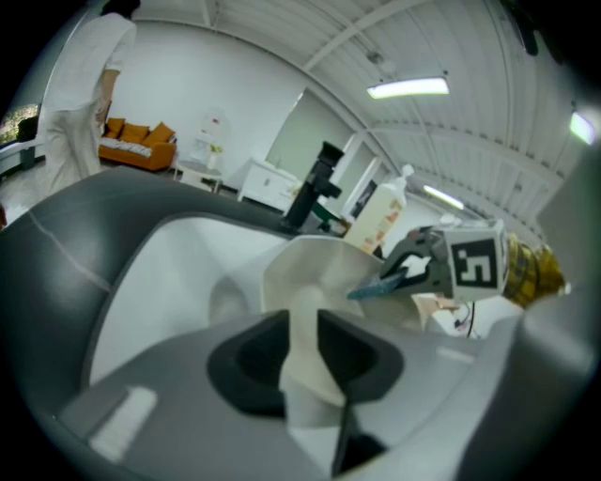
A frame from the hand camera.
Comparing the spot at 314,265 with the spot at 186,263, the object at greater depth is the spot at 314,265.
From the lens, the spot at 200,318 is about 16.4 cm away.
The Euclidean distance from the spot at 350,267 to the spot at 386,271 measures 11.7 cm.
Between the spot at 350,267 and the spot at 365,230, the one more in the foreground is the spot at 350,267.
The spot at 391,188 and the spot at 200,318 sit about 51.2 cm from each other.
